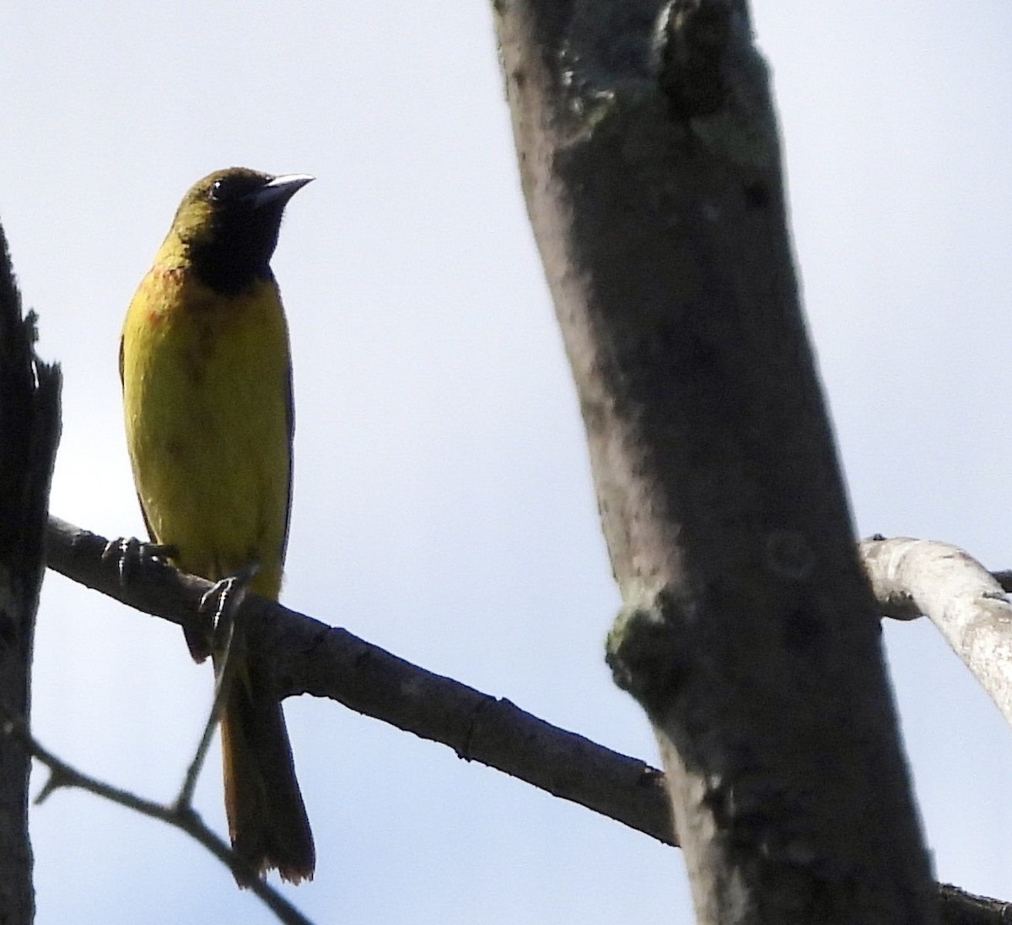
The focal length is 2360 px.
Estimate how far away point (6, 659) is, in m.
0.302
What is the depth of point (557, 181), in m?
0.255
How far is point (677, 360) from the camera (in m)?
0.248
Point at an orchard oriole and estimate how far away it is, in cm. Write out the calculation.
Pixel: (226, 461)
Opposite edges: (201, 182), (261, 871)
Apparent size = √((261 - 201)² + (871 - 182)²) = 692 px
True size ≈ 15.5 cm
Depth = focal length × true size / apparent size = 2360 × 15.5 / 692 = 52.9 cm
